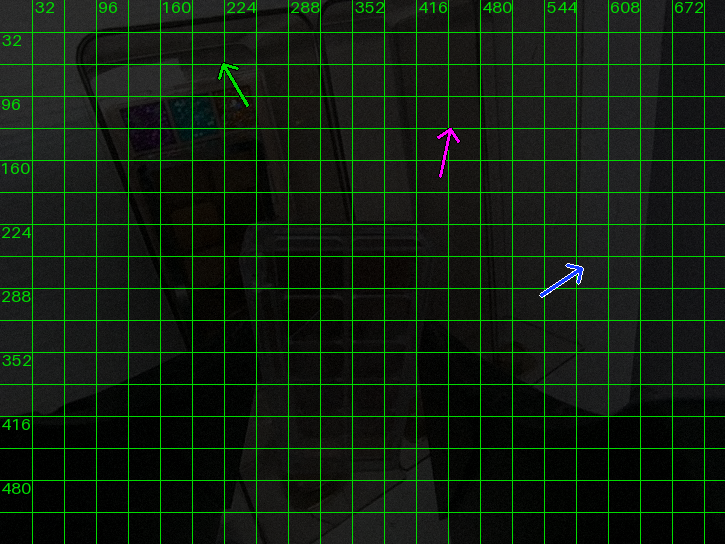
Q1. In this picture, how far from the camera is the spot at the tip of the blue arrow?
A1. Approximately 40.2 cm.

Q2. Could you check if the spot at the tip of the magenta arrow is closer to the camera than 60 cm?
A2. Yes.

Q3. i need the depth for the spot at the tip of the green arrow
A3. Somewhere near 19.6 cm.

